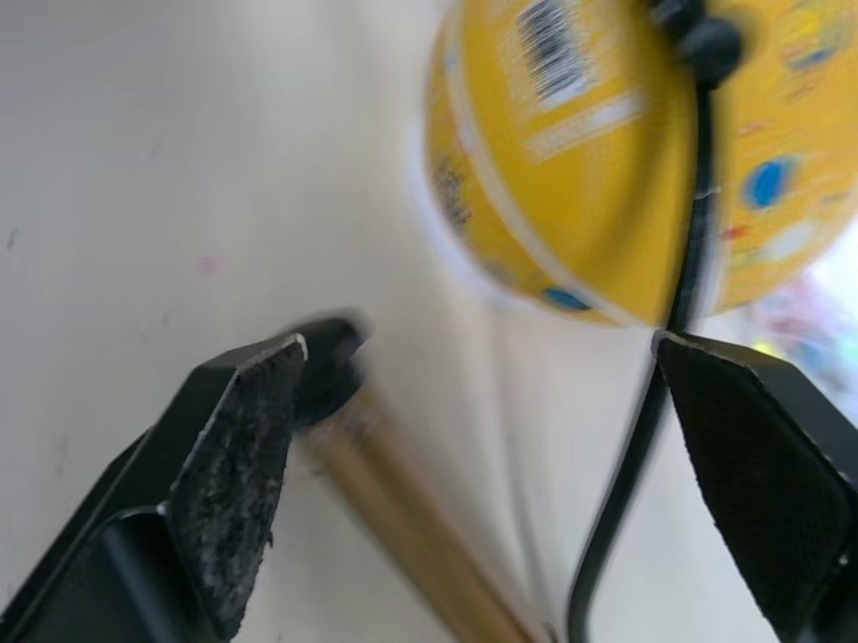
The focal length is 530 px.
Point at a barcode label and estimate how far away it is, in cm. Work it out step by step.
Location: (553, 52)
Edge pixels: (527, 61), (576, 41)
Size in pixels = sqrt((576 - 527)^2 + (61 - 41)^2) = 53 px
True size ≈ 1.4 cm
Depth = focal length * true size / size in pixels = 530 * 1.4 / 53 = 14.0 cm
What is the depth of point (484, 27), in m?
0.157
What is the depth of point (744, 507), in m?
0.074
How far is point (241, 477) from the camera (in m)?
0.072
